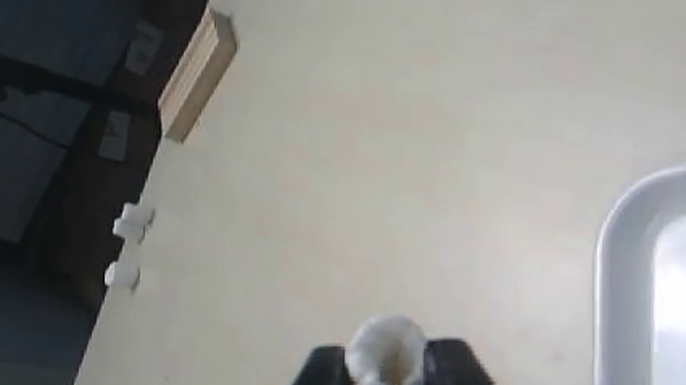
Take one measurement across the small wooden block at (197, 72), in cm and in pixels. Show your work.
True size ~ 12.0 cm
Opposite edges: (164, 134), (227, 18)
Size in pixels = sqrt((227 - 164)**2 + (134 - 18)**2) = 132 px
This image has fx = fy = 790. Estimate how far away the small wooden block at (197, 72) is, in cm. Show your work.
Distance = focal length * true size / size in pixels = 790 * 12.0 / 132 = 71.8 cm
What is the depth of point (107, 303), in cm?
79.5
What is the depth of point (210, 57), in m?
0.68
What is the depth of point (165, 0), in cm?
172.7
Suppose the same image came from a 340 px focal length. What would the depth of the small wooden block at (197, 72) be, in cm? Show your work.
Distance = focal length * true size / size in pixels = 340 * 12.0 / 132 = 30.9 cm
